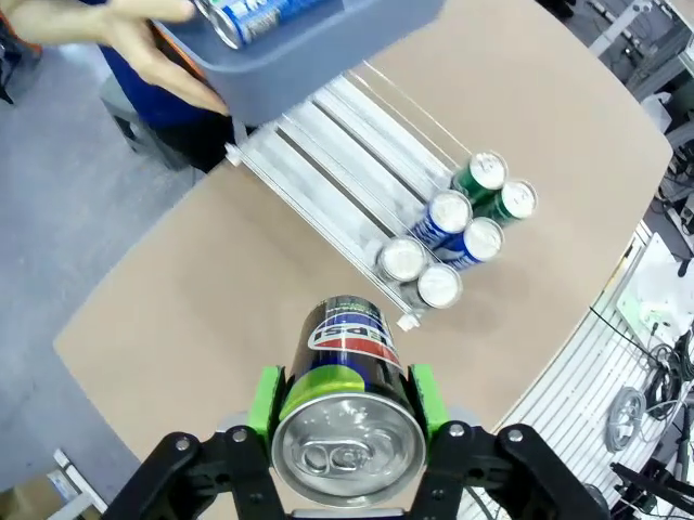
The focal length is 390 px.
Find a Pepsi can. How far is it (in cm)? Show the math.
Pixel: (447, 217)
Opposite edges: (426, 206), (459, 232)
Size in the image = sqrt((459 - 426)^2 + (232 - 206)^2) = 42 px
Real size: about 4.9 cm
Depth = focal length * real size / size in the image = 390 * 4.9 / 42 = 45.5 cm
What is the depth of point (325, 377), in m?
0.116
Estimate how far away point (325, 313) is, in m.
0.177
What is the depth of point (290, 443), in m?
0.108
